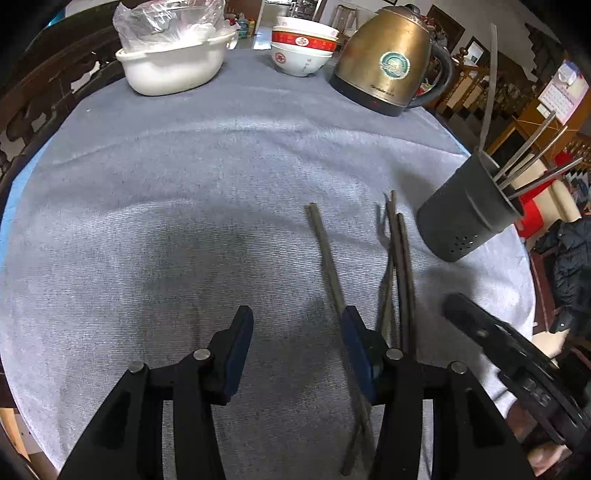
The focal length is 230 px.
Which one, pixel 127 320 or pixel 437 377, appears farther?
pixel 127 320

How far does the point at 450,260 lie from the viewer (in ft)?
0.647

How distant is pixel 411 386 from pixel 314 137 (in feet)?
0.806

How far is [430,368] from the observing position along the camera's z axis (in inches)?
2.75

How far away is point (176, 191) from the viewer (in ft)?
0.525

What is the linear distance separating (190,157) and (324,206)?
13.0cm

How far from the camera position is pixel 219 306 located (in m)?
0.133

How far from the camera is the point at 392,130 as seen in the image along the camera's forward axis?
0.302 metres

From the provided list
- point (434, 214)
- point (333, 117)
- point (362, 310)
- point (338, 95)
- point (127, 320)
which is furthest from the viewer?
point (338, 95)

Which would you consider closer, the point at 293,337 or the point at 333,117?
the point at 293,337

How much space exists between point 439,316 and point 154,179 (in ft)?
0.915

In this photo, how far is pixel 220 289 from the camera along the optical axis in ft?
0.453

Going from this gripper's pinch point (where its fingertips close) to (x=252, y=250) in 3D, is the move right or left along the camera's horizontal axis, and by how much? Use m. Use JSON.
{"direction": "left", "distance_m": 0.029}

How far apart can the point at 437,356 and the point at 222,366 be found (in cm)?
17.5

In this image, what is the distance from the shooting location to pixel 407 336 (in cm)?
14.9

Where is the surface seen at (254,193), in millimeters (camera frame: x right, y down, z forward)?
(-32, -48, 177)

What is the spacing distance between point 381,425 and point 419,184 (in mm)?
263

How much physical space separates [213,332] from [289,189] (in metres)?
0.128

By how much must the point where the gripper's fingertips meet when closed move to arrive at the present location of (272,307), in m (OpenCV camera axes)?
(-0.014, -0.001, 0.011)

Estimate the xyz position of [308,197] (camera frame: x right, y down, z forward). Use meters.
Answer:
(0.012, -0.048, 0.188)

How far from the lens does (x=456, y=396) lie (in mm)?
49

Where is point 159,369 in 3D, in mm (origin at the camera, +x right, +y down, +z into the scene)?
(-53, 45, 69)

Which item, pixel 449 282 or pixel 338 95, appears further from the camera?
pixel 338 95

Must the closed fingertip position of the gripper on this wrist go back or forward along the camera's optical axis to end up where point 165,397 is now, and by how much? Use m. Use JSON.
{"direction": "back", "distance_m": 0.068}

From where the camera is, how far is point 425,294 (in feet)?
0.575

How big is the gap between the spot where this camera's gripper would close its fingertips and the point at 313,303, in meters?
0.022

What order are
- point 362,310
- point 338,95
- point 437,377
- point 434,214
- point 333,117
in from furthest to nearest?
1. point 338,95
2. point 333,117
3. point 434,214
4. point 362,310
5. point 437,377
